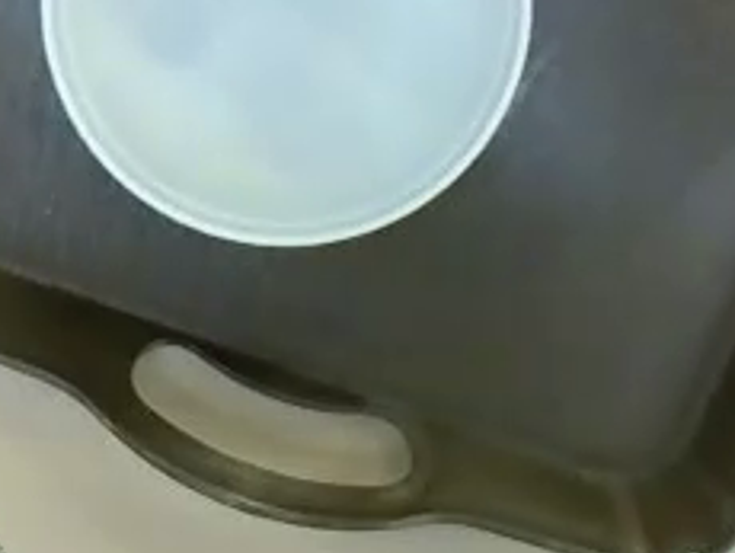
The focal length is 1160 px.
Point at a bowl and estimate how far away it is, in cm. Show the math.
Position in the image: (286, 1)
Edge pixels: (39, 4), (532, 4)
Span in pixels = 532 - 39 = 493 px
Real span ~ 11.4 cm
Distance from the camera = focal length * real span / span in pixels = 1160 * 11.4 / 493 = 26.8 cm
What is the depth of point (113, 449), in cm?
34.7
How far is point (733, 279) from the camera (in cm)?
33.3
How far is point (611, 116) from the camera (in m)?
0.322
